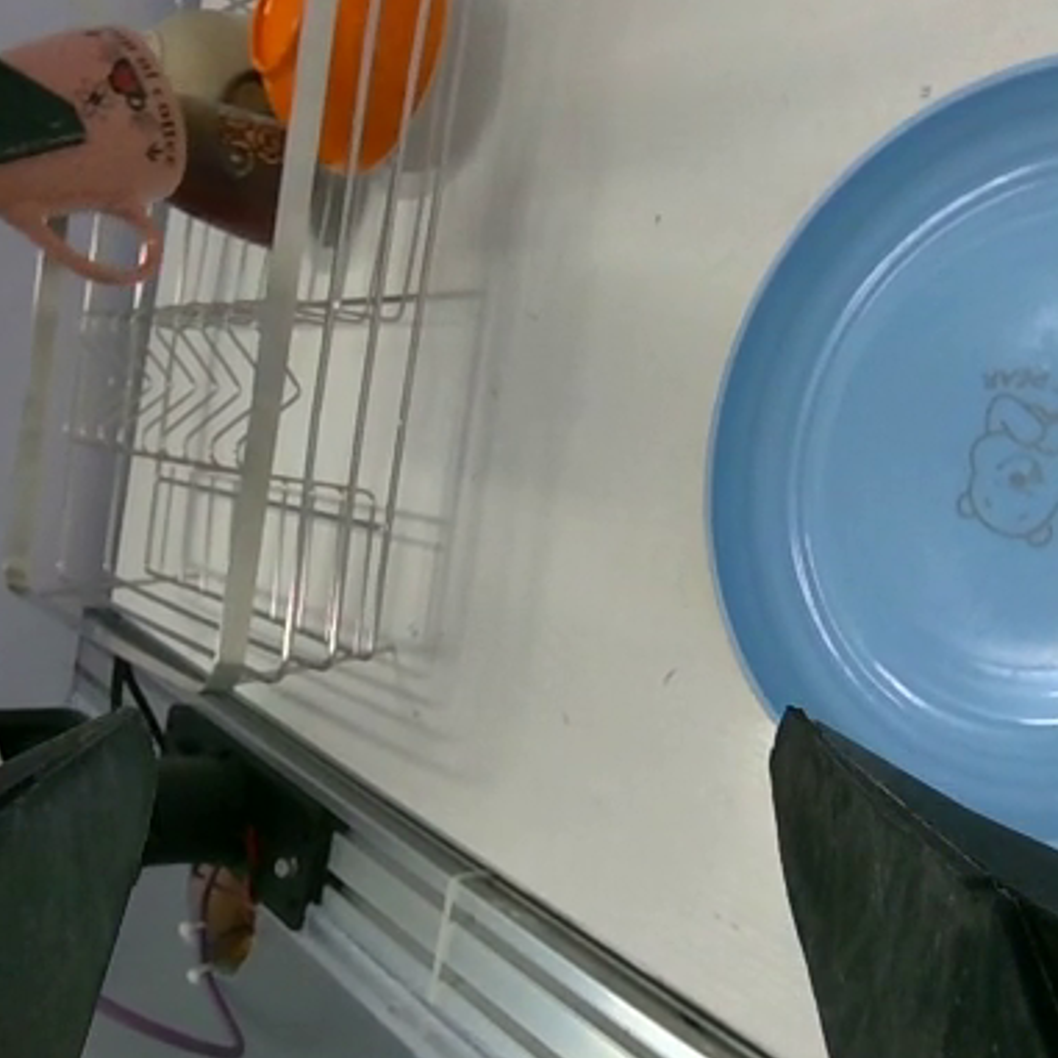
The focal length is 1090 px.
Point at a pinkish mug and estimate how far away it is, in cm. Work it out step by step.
Location: (126, 165)
Edge pixels: (38, 242), (138, 38)
Size in the image = sqrt((138 - 38)^2 + (242 - 38)^2) = 227 px
Actual size: about 9.0 cm
Depth = focal length * actual size / size in the image = 1090 * 9.0 / 227 = 43.2 cm
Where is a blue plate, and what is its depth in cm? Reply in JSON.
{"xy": [1039, 440], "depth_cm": 28.9}
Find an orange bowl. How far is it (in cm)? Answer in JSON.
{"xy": [384, 106], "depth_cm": 50.9}
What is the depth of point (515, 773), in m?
0.475
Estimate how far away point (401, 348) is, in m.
0.557
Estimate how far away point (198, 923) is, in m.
0.670
